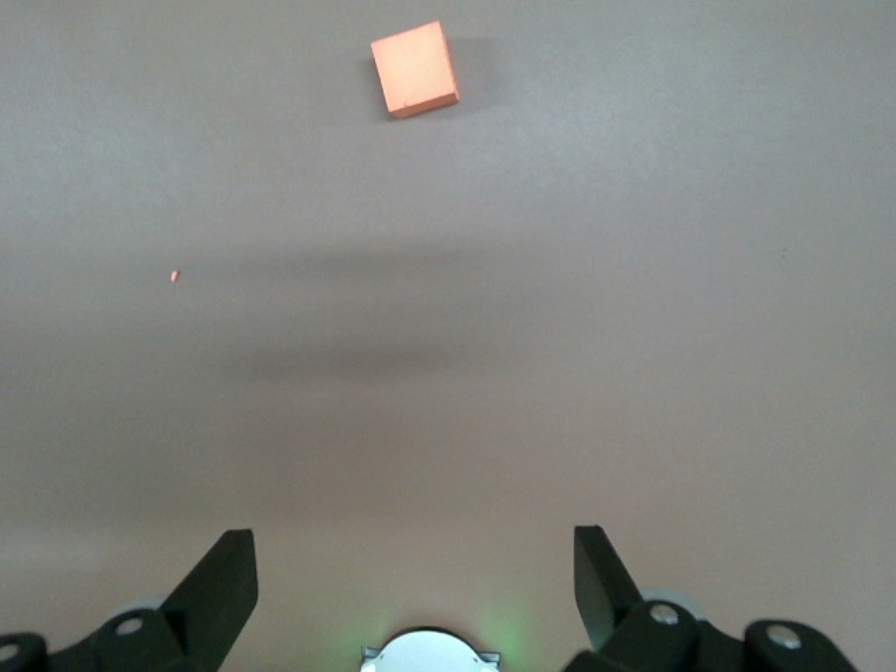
| width of the orange block seen at x=412, y=59 in scene | 0.064 m |
